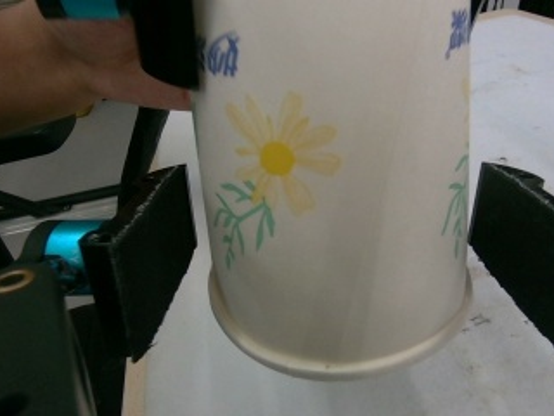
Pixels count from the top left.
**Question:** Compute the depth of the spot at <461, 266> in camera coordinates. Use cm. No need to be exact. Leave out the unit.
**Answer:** 10

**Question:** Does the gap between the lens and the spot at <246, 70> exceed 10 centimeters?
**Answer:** no

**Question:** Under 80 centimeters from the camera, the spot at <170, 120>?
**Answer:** yes

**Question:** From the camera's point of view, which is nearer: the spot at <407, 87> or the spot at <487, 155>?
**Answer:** spot at <407, 87>

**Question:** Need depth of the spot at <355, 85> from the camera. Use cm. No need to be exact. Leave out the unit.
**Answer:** 8

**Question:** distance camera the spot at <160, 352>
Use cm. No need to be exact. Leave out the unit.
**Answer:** 20

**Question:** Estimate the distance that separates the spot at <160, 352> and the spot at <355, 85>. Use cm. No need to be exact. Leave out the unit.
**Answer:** 17

